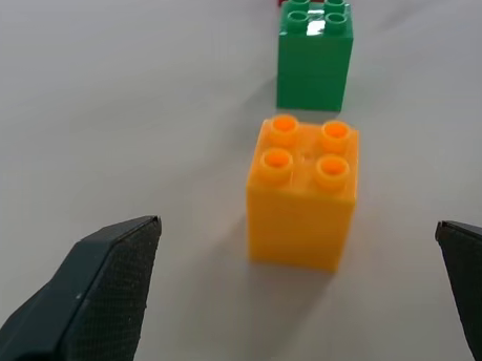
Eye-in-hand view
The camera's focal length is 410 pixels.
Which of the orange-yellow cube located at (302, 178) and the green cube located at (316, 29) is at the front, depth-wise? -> The orange-yellow cube.
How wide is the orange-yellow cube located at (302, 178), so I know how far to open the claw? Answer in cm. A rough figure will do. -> Roughly 4 cm.
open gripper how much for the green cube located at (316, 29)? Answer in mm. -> Roughly 36 mm.
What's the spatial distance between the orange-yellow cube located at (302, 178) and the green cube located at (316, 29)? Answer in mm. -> Roughly 104 mm.
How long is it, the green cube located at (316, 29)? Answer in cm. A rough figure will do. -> Roughly 5 cm.
